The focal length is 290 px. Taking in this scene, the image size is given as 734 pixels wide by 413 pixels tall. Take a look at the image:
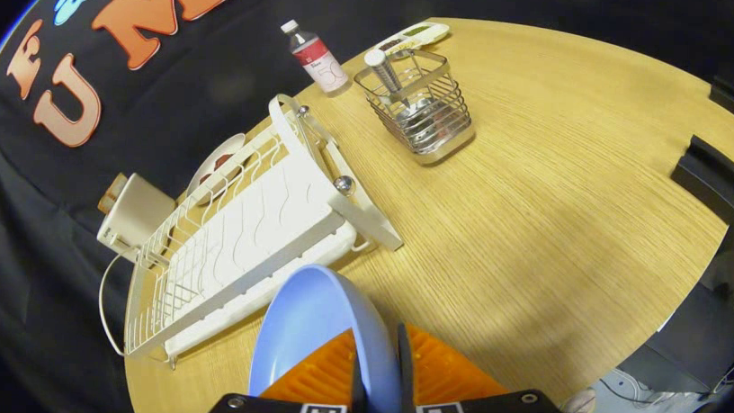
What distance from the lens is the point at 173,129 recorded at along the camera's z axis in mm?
664

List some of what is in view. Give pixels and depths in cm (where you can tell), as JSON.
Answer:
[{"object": "counter", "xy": [561, 214], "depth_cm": 20.5}, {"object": "plate", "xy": [313, 321]}, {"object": "rack", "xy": [246, 232], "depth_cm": 39.4}]

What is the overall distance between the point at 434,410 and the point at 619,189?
0.249 meters

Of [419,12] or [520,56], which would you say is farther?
[419,12]

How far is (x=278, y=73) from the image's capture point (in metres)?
0.666

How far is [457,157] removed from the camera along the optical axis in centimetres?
30.2

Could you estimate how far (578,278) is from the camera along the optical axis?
0.167m

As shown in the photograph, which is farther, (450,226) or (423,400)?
(450,226)

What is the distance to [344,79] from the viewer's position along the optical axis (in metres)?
0.498

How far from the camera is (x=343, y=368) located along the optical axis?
0.096m

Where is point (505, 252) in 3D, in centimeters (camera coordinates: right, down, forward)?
(10.9, 4.2, 21.4)

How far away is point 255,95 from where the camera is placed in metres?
0.688

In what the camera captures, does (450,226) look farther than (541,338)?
Yes

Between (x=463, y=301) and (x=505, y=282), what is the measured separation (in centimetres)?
3.7

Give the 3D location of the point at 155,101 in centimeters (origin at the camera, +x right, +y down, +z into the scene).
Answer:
(-57.3, -32.3, 58.9)

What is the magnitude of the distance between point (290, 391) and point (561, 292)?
188 mm

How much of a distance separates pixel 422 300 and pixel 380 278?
0.049 m

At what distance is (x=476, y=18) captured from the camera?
0.645m
